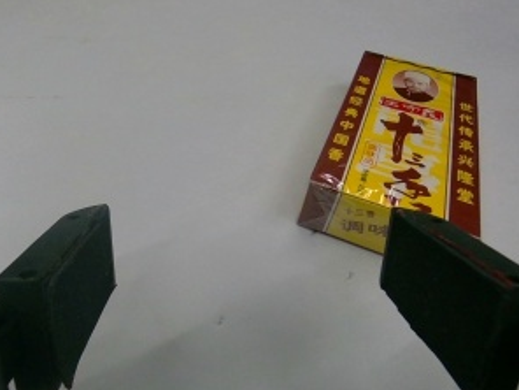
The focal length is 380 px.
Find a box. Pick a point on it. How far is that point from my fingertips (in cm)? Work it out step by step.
Where the fingertips would meet: pixel (243, 232), depth ≈ 11.4 cm
Box: pixel (400, 153), depth ≈ 14.9 cm
Forward = object depth - fingertip depth = 14.9 - 11.4 = 3.5 cm
Right of the fingertips ≈ 6.5 cm
Down from the fingertips ≈ -2.9 cm
Distance = √(forward² + right² + down²) = √(3.5² + 6.5² + (-2.9)²) = 7.9 cm
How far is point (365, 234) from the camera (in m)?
0.14
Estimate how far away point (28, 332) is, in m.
0.07
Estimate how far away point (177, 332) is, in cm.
12.1
